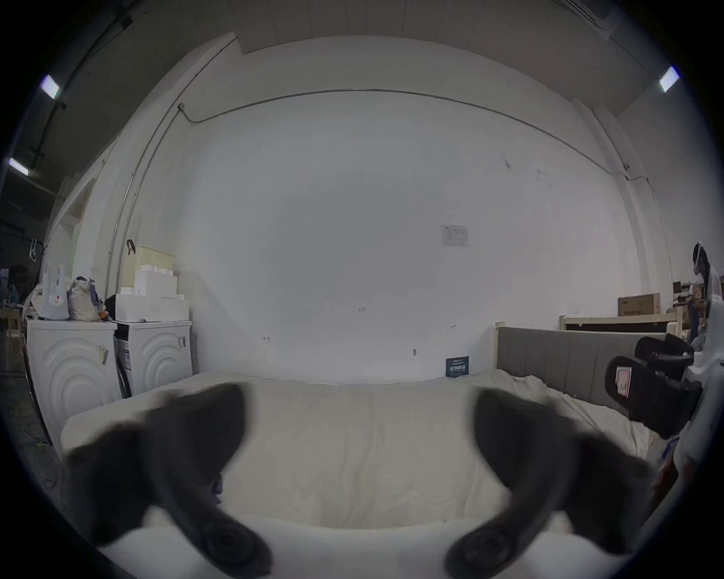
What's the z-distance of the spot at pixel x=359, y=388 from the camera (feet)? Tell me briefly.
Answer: The spot at pixel x=359, y=388 has a depth from the camera of 3.7 feet.
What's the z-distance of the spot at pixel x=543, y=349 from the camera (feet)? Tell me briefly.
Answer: The spot at pixel x=543, y=349 has a depth from the camera of 2.5 feet.
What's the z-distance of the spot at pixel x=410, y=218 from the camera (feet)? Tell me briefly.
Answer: The spot at pixel x=410, y=218 has a depth from the camera of 4.6 feet.
